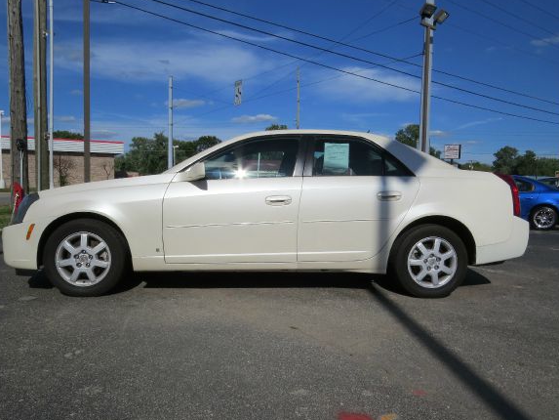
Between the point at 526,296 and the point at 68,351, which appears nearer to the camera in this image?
the point at 68,351

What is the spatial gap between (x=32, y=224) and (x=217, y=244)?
1.75 meters

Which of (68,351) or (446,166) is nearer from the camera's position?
(68,351)

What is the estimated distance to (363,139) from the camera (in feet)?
15.2

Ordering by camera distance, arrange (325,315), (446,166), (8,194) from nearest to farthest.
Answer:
(325,315), (446,166), (8,194)

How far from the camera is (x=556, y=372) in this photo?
9.45 ft

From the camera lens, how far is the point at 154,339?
3.30 meters

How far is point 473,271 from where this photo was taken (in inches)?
233

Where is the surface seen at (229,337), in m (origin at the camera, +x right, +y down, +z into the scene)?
(-0.37, 0.94, 3.36)

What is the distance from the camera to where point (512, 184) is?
4689 millimetres

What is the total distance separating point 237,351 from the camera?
123 inches

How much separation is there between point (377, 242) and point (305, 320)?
1.13m

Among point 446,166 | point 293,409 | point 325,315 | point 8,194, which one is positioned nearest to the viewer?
point 293,409

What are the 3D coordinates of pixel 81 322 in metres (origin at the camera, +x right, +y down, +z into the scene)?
(-1.58, 0.90, 3.62)

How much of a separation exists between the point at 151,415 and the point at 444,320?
2.52 meters

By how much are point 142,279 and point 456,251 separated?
333 centimetres

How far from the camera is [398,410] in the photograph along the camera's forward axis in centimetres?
239

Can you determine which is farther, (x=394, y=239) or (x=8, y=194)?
(x=8, y=194)

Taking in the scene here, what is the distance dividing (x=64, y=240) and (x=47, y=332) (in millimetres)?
1092

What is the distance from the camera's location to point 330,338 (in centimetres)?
337

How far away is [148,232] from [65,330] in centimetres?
113

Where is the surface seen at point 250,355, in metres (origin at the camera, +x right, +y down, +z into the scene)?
(-0.20, 0.97, 3.05)

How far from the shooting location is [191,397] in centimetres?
249
